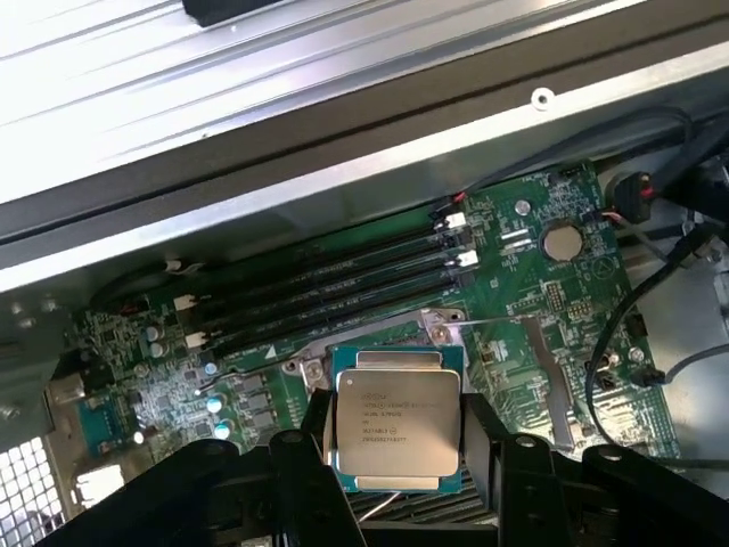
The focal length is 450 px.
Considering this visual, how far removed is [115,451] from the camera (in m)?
0.243

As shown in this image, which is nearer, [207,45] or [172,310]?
[172,310]

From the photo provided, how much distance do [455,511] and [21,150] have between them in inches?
13.38

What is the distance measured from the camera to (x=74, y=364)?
0.239 meters

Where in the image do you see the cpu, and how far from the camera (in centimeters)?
(395, 417), 13.7 centimeters

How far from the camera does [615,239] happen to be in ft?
0.804

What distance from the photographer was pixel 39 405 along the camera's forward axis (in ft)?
0.712

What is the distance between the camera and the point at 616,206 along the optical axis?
22.8cm

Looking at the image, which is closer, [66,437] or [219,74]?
[66,437]

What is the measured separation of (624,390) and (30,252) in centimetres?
27.0

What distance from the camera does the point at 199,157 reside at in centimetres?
9.7

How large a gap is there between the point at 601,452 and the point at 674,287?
0.677 feet

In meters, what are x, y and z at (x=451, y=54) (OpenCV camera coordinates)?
(0.053, -0.136, 0.269)

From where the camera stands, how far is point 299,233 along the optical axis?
0.230 metres

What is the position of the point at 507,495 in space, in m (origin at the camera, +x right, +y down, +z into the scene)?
(0.026, 0.039, 0.081)

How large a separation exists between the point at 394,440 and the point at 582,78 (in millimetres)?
108

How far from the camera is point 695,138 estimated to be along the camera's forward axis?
171 mm

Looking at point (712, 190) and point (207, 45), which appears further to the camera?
point (207, 45)
